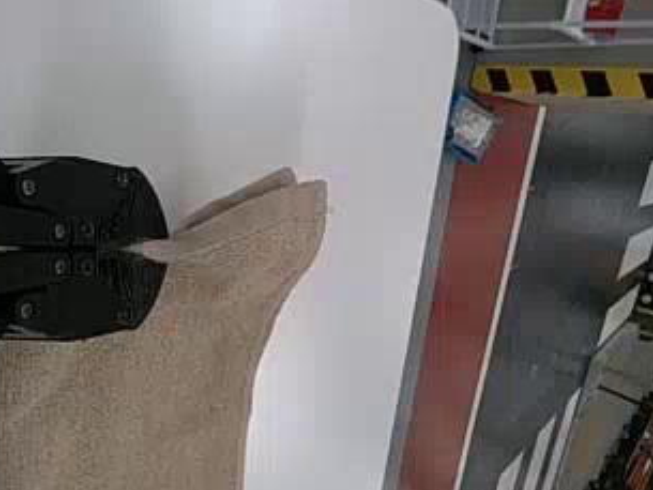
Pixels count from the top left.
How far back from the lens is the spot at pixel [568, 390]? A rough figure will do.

5.1 m

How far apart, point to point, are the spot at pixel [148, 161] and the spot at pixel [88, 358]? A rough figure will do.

0.1 m

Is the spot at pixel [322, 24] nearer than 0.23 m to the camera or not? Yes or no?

No

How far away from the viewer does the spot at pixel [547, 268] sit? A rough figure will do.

3.5 m

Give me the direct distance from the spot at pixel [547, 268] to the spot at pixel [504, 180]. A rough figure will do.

1.3 m

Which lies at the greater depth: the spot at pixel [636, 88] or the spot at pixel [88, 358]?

The spot at pixel [636, 88]

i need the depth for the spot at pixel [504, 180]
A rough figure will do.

2.5 m

